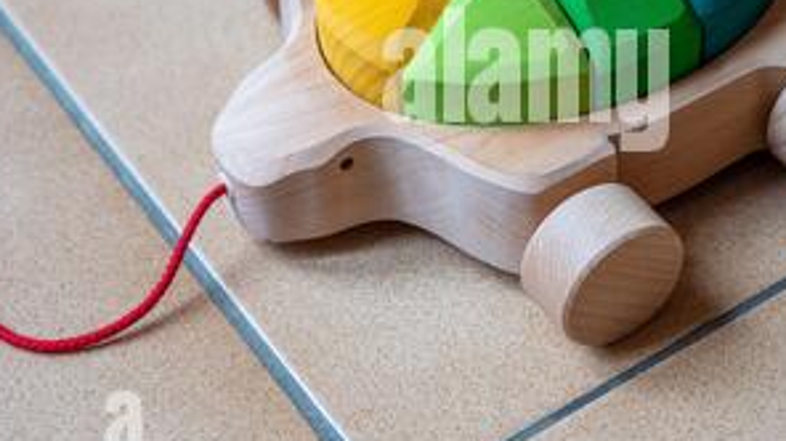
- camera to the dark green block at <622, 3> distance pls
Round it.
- Its depth is about 85 centimeters.
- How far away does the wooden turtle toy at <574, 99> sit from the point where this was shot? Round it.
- The wooden turtle toy at <574, 99> sits about 85 centimeters away.
